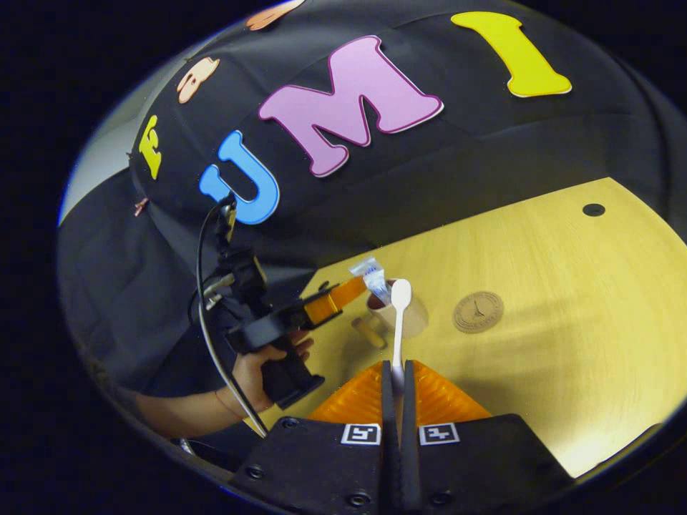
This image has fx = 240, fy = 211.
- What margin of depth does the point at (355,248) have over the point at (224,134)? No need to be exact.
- 11 inches
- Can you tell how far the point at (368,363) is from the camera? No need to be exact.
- 16 inches
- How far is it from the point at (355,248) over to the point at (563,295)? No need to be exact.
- 25 inches
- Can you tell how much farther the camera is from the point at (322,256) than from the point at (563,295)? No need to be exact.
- 25 inches
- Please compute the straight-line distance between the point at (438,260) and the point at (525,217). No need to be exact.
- 10 inches
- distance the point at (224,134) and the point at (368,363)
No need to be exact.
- 30 inches
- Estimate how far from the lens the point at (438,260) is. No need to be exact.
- 20 inches
